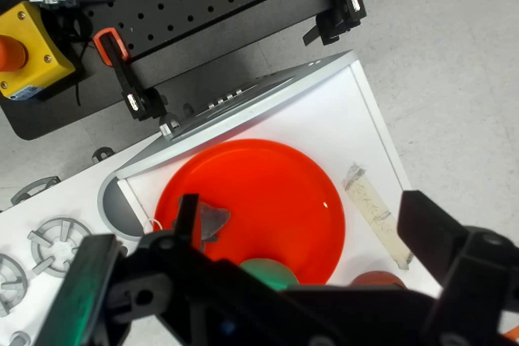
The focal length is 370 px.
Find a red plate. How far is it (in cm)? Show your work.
Pixel: (252, 177)
Edge pixels: (170, 180), (344, 228)
Size in the image = √((344 − 170)² + (228 − 180)²) = 180 px
Actual size ≈ 17.2 cm
Distance = focal length × actual size / size in the image = 370 × 17.2 / 180 = 35.4 cm
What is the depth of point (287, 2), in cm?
42.9
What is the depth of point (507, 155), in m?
1.213
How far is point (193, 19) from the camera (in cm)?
42.8
